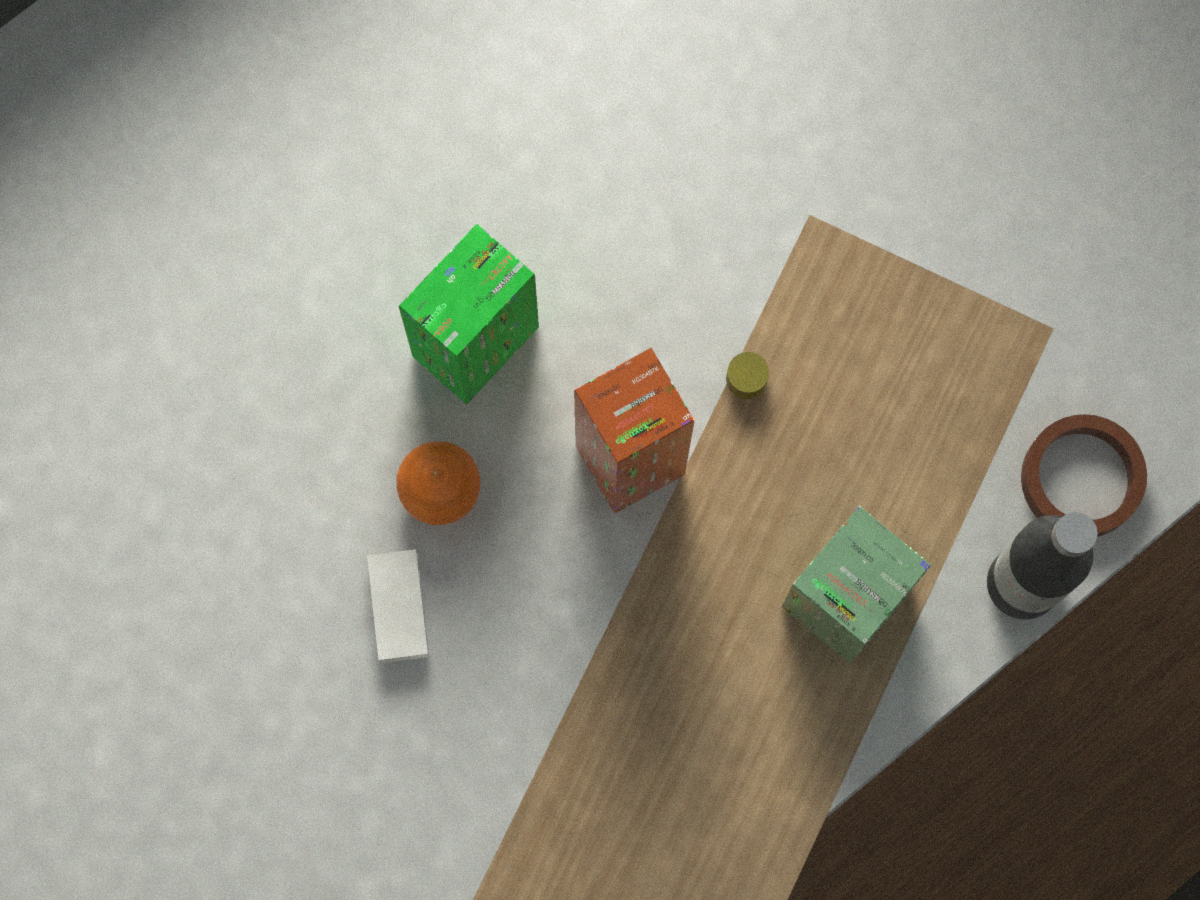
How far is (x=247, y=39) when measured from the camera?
2.176 meters

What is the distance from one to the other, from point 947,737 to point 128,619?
1215 mm

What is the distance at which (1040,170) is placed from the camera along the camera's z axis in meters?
2.154

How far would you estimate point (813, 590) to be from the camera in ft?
6.441

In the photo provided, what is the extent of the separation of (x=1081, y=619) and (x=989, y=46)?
1.021 metres

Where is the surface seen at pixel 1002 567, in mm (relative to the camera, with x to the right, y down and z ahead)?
(313, 91, 2001)

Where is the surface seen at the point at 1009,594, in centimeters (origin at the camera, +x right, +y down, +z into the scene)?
(32.0, 11.3, 201.3)

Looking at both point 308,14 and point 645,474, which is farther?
point 308,14

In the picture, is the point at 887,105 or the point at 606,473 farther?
the point at 887,105

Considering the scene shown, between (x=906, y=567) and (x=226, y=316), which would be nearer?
(x=906, y=567)

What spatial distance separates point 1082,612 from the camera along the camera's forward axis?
118.64 inches

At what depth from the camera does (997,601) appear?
6.764ft

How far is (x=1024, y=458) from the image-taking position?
2.099 metres

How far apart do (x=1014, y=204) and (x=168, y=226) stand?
2.311 ft

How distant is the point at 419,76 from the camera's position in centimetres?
216.9

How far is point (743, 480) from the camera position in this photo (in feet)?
6.883

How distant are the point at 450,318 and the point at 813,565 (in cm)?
33.5

